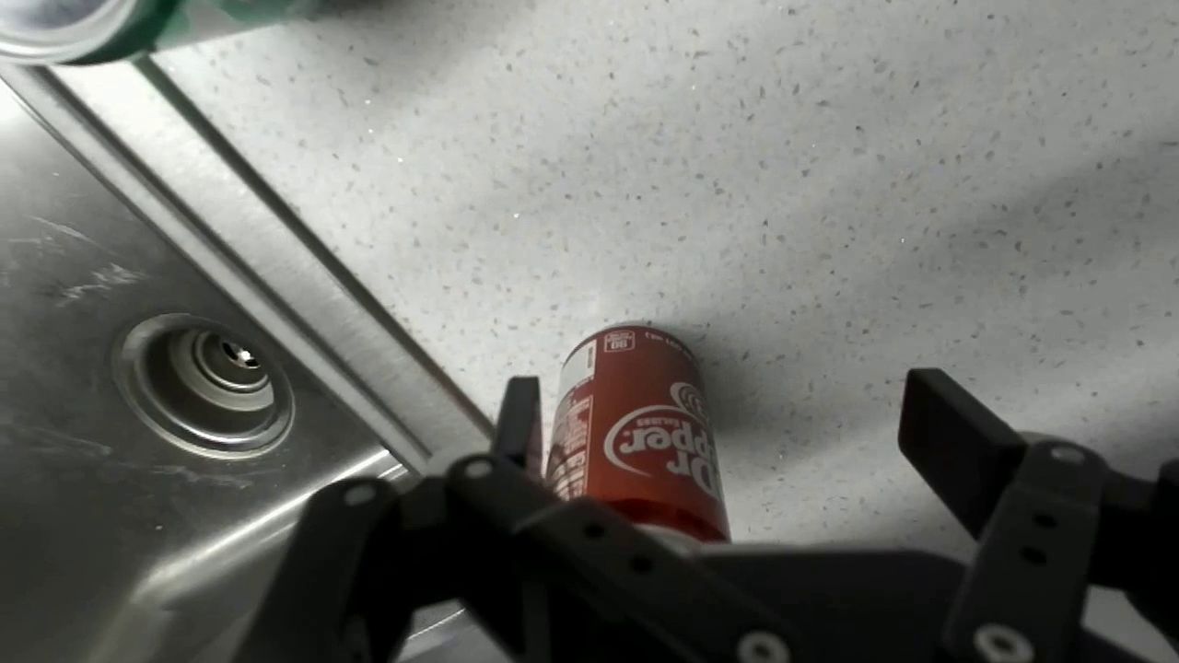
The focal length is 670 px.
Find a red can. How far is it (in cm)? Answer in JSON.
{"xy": [636, 424], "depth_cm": 20.3}
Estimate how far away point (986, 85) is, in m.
0.213
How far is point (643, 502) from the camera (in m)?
0.177
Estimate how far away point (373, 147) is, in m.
0.229
